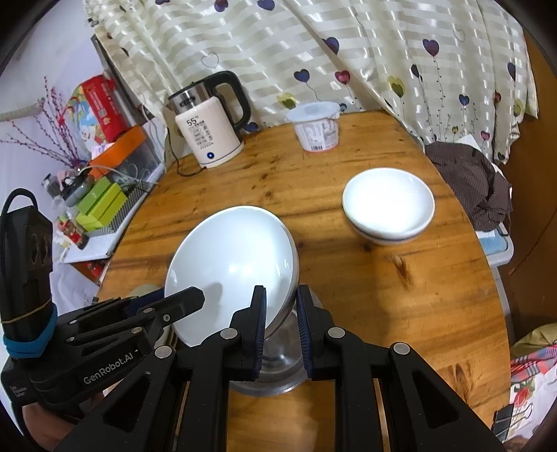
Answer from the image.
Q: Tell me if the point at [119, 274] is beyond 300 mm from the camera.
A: yes
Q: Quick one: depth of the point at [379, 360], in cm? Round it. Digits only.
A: 6
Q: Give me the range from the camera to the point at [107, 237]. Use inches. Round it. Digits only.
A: 22
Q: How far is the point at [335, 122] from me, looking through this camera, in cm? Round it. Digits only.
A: 39
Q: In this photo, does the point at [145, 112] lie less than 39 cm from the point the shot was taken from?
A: no
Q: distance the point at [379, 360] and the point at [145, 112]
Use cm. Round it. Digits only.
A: 99
